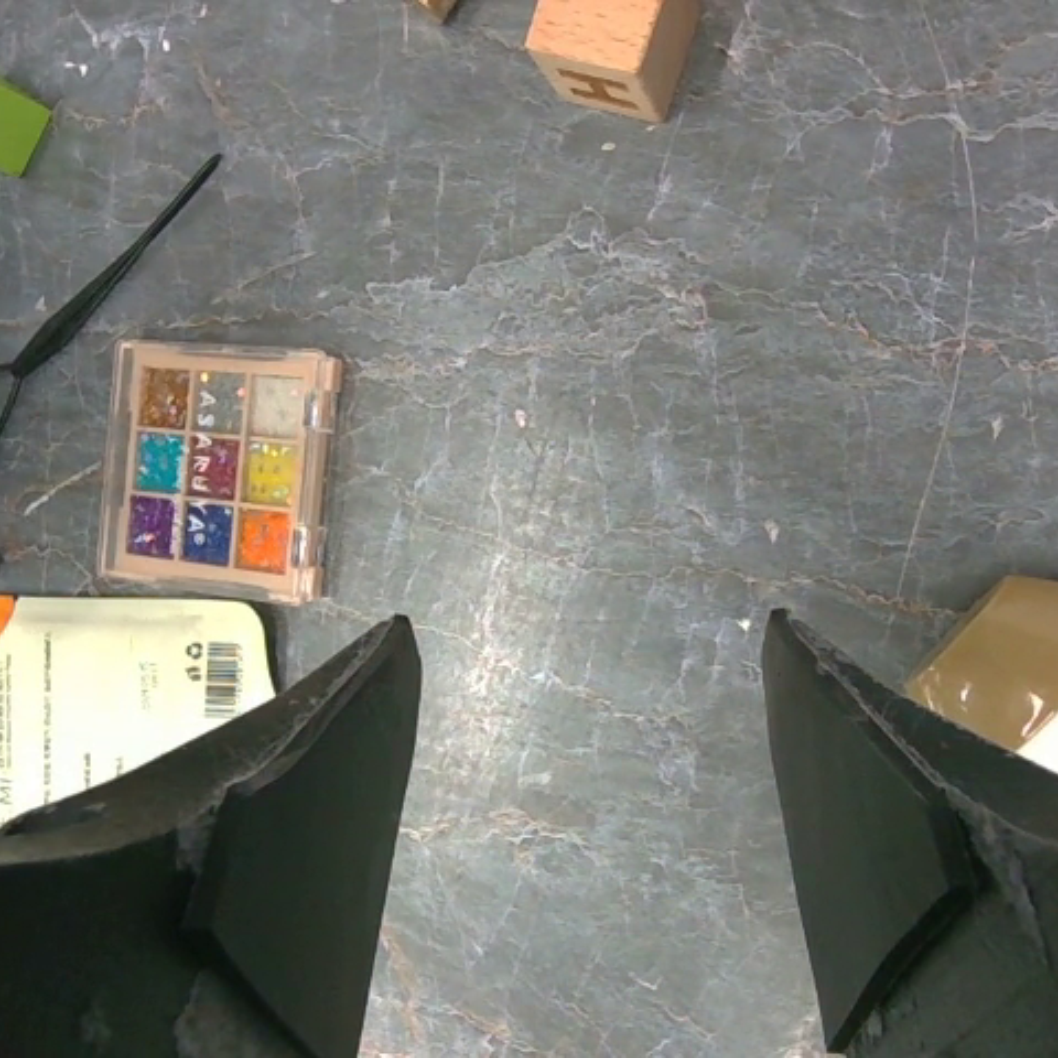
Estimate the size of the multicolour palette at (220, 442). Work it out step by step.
Real size ≈ 7.0 cm
Endpoints: (207, 586), (230, 347)
Size in pixels = √((230 − 207)² + (586 − 347)²) = 240 px
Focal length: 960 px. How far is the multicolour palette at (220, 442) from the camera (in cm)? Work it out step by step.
Distance = focal length × real size ÷ size in pixels = 960 × 7.0 ÷ 240 = 28.0 cm
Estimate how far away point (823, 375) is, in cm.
23.4
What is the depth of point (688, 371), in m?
0.243
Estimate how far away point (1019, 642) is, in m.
0.201
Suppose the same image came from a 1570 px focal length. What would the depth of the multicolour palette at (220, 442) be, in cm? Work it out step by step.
Distance = focal length × real size ÷ size in pixels = 1570 × 7.0 ÷ 240 = 45.8 cm
